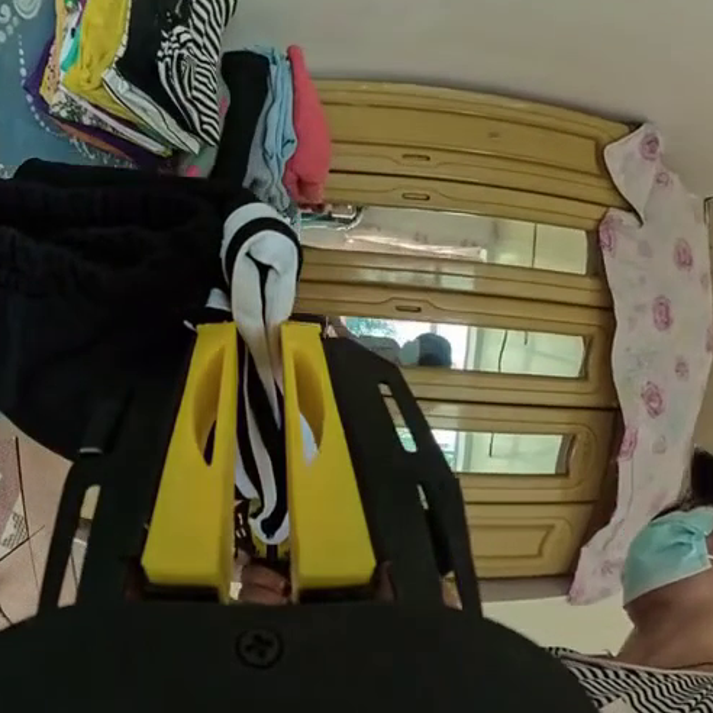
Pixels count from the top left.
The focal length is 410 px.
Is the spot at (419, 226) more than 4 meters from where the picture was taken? nope
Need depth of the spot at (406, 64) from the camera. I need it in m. 1.39 meters or so.
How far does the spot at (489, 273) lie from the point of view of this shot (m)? Roughly 1.62 meters from the viewpoint.
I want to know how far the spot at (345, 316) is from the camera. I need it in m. The spot at (345, 316) sits about 1.64 meters away.
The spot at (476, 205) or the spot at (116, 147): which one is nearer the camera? The spot at (116, 147), I think.
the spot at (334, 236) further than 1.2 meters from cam yep
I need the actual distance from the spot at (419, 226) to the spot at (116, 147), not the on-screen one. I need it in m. Straight line: 1.18 meters.
